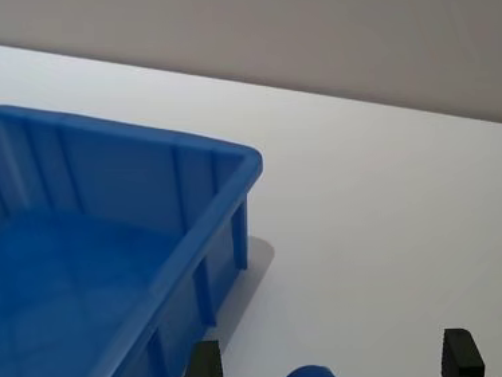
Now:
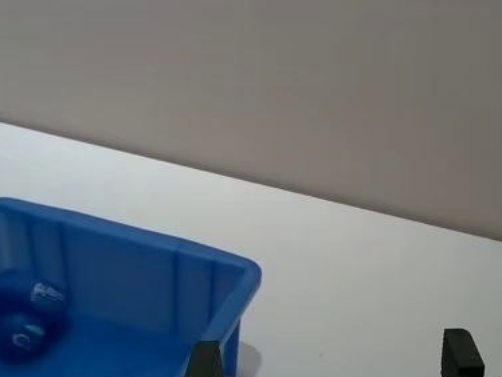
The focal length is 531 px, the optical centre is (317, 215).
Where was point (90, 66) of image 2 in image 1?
out of view
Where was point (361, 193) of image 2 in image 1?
[376, 88]
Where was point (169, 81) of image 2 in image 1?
out of view
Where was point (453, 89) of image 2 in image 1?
out of view
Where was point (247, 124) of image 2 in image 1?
[251, 23]
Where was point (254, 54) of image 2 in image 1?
out of view
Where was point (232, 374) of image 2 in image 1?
[242, 267]
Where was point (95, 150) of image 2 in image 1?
[102, 66]
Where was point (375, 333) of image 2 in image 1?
[390, 222]
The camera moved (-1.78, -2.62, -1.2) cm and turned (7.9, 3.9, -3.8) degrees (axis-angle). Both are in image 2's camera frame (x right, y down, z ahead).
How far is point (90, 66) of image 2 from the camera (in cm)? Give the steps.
Match in image 1: out of view, so can't triangulate
Estimated depth ≈ 54.0 cm
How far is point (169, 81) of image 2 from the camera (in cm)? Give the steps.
Match in image 1: out of view, so can't triangulate
Estimated depth ≈ 52.8 cm
